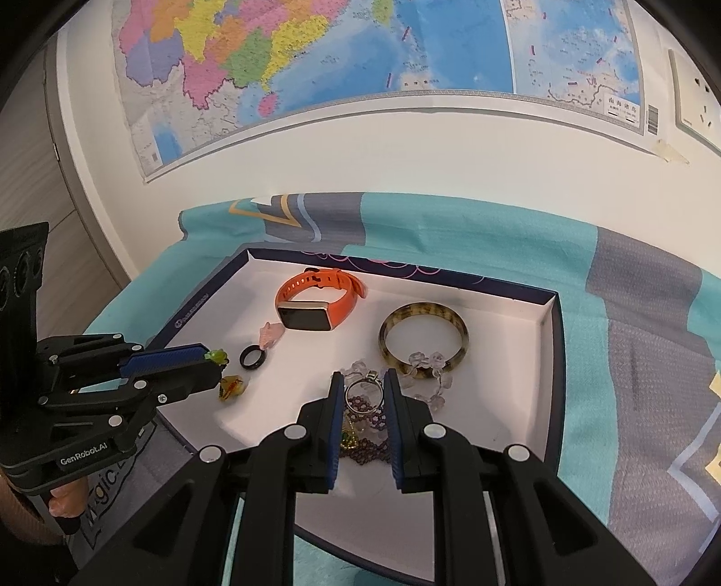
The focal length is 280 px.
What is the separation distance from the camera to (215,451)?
66 millimetres

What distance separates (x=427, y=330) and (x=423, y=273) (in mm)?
43

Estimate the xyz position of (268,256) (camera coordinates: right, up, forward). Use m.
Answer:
(-0.097, 0.057, 0.272)

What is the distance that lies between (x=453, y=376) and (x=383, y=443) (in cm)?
6.1

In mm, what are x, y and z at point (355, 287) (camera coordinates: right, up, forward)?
(-6, 20, 225)

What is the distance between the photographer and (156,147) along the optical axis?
0.39 metres

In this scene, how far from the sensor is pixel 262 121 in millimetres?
278

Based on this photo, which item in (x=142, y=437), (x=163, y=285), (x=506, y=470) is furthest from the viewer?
(x=163, y=285)

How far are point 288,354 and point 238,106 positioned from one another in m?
0.34

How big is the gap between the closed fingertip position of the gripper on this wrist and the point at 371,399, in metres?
0.03

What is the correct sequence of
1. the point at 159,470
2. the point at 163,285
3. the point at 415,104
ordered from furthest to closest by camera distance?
1. the point at 163,285
2. the point at 415,104
3. the point at 159,470

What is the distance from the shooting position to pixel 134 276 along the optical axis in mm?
1040

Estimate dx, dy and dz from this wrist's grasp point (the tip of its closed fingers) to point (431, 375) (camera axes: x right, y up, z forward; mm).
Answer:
(41, -2, 31)

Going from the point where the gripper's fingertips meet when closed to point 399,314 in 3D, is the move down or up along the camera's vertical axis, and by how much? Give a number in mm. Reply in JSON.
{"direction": "up", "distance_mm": 34}

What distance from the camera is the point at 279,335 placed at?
214 millimetres

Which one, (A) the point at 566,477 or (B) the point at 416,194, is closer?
(A) the point at 566,477

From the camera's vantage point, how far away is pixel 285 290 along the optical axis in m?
0.23

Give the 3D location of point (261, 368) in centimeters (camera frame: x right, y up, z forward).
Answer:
(-7.6, -4.3, 19.5)

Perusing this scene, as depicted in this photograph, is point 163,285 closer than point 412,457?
No

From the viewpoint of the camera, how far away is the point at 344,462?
0.14 m

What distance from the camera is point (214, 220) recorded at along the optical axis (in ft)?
1.38

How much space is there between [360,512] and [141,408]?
0.12 metres

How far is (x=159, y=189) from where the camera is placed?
0.48 meters

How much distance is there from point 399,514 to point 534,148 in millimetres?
295

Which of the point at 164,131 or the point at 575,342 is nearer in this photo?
the point at 575,342

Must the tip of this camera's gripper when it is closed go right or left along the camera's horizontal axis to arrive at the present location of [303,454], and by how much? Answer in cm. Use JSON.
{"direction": "left", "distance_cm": 1.9}

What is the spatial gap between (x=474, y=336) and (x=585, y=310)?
10.3 cm
